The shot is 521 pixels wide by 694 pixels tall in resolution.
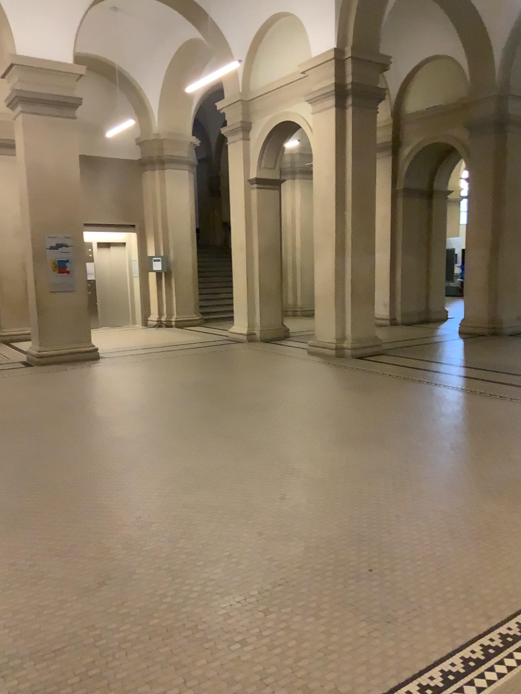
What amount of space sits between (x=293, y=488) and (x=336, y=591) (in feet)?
4.14

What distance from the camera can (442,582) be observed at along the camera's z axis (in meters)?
2.75

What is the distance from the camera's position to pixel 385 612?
253 centimetres

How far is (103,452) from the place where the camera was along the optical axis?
4707mm

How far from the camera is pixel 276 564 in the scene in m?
2.96

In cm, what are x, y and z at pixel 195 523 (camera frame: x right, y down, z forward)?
(-38, 110, 344)

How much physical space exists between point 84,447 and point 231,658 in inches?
116

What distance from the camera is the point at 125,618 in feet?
8.29

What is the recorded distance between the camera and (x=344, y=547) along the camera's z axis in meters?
3.11

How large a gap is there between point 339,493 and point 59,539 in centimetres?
176

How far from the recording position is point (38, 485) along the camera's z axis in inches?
160

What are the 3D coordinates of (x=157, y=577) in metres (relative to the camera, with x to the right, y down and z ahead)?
(-0.50, 1.18, 2.85)

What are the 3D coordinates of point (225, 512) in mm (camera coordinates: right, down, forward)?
(-213, 1078, 3584)

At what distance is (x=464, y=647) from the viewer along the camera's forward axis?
7.47ft

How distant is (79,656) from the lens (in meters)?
2.30
